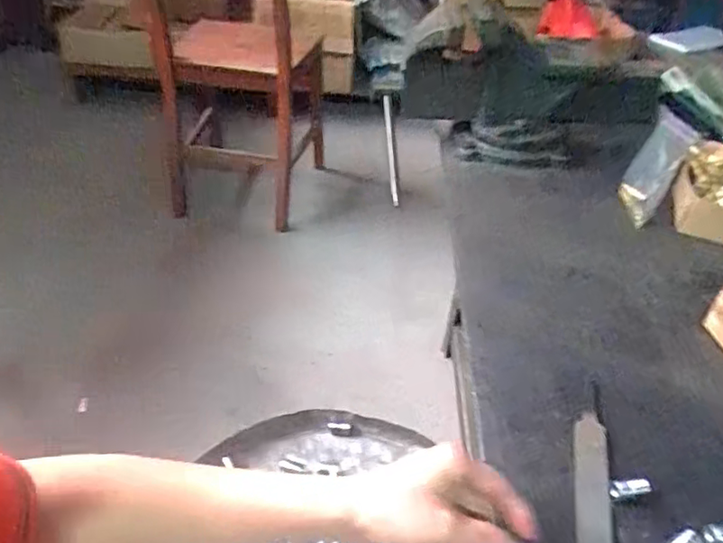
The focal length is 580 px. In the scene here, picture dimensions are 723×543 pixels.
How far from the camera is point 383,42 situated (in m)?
2.182

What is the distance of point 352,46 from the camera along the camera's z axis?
7.326ft

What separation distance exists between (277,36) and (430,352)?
1072mm

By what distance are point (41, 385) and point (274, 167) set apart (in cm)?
88.0

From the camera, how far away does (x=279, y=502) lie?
1.204 feet

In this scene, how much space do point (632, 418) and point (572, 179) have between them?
0.430 metres

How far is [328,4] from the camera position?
6.833 feet

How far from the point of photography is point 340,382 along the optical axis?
139.2cm

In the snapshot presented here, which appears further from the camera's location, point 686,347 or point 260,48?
point 260,48

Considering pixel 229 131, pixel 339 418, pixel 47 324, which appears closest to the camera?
pixel 339 418

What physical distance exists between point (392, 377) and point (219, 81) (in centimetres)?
102.8

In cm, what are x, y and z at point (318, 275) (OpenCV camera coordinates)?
(-11.1, 1.1, 151.7)

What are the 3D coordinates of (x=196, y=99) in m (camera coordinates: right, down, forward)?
(-0.561, -0.582, 1.978)

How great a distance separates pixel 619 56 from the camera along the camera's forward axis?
255.1cm

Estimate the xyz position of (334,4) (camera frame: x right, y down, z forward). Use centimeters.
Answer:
(-9.9, -96.1, 210.5)

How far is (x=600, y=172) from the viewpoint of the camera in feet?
2.794

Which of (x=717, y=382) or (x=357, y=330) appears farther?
(x=357, y=330)

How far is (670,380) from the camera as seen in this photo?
1.872 ft

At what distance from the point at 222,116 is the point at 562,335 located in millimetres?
1623

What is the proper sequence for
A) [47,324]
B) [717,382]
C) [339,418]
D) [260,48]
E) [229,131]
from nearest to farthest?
1. [717,382]
2. [339,418]
3. [47,324]
4. [260,48]
5. [229,131]

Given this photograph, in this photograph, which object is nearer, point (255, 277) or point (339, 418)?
point (339, 418)

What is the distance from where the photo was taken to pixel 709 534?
0.434 m

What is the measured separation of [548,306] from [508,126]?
1.121 feet
